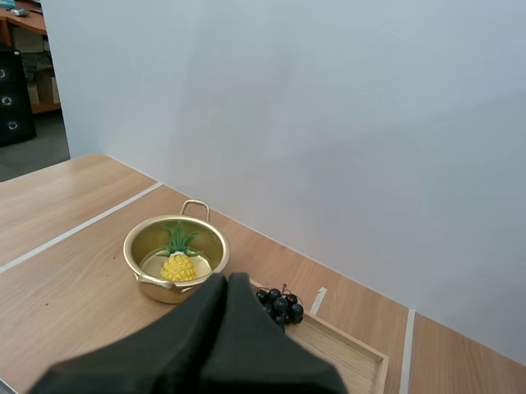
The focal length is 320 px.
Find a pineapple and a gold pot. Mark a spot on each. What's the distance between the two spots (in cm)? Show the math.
Pineapple: at (177, 268), depth ~ 49.1 cm
Gold pot: at (149, 237), depth ~ 55.7 cm
Difference across the image ~ 8.0 cm
Depth difference = 55.7 - 49.1 = 6.6 cm
Total distance = sqrt(difference across the image**2 + depth difference**2) = sqrt(8.0**2 + 6.6**2) = 10.4 cm
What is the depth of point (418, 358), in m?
0.52
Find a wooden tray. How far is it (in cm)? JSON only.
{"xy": [360, 364], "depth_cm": 47.7}
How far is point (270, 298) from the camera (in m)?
0.49
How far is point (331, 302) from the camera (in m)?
0.58
